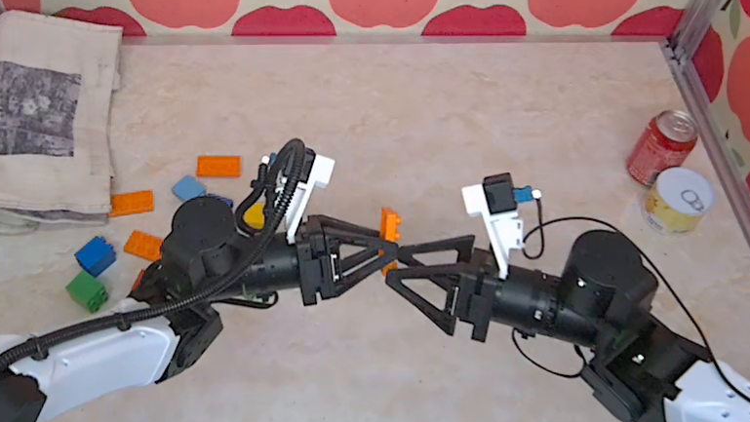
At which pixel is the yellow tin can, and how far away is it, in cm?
(678, 198), 96.1 cm
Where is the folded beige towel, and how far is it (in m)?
(28, 146), 1.019 m
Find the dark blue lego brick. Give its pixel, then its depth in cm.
(95, 255), 95.2 cm
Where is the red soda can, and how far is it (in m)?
(664, 143), 0.968 m
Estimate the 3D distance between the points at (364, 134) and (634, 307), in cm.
58.2
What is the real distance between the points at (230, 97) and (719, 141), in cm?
79.6
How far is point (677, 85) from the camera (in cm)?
118.3
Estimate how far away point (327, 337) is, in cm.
90.1
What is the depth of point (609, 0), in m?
1.221
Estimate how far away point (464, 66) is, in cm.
120.6
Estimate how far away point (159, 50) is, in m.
1.237
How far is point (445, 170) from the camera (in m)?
1.075
